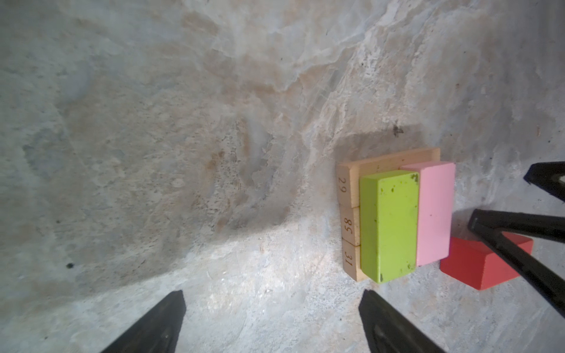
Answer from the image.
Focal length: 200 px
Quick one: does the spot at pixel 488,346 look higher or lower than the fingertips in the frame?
lower
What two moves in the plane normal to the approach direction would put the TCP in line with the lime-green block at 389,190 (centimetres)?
right 6.8 centimetres, up 3.6 centimetres
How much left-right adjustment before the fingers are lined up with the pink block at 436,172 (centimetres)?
right 10.2 centimetres
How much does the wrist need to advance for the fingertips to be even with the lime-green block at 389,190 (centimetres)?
approx. 3.8 centimetres
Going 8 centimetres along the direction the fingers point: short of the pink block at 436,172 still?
no
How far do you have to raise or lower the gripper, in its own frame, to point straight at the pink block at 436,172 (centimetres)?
up 4.2 centimetres
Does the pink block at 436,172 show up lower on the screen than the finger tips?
no
